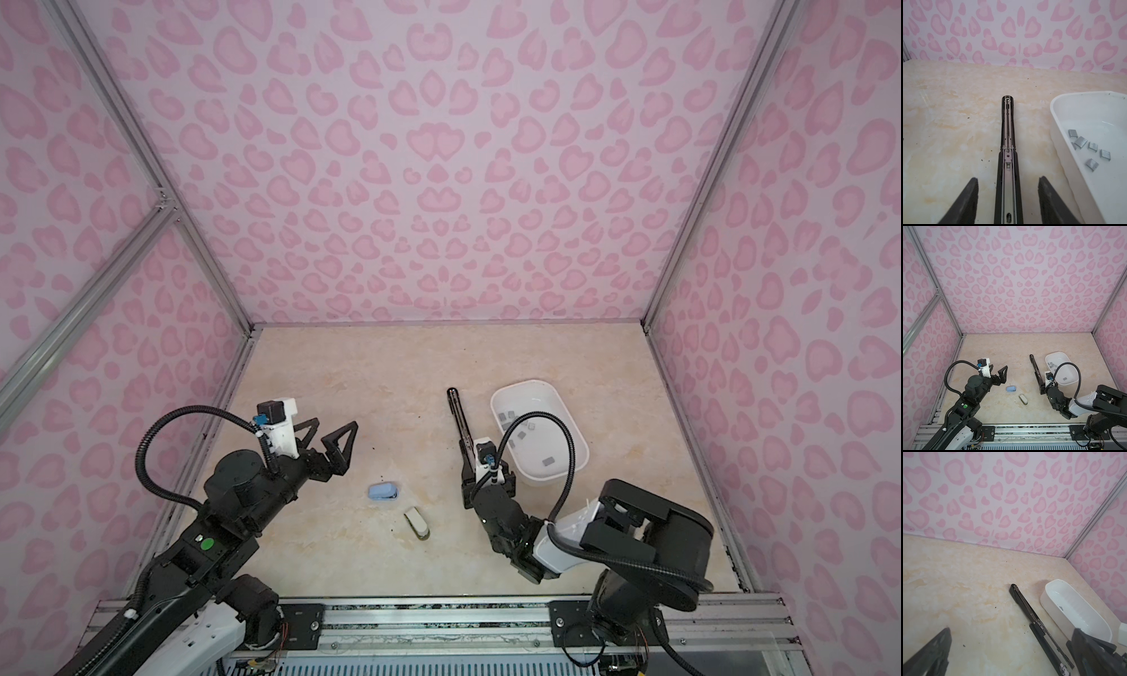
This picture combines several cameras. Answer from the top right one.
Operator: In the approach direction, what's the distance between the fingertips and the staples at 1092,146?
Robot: About 11.0 centimetres.
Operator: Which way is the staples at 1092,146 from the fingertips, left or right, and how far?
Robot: Right: 15.4 centimetres.
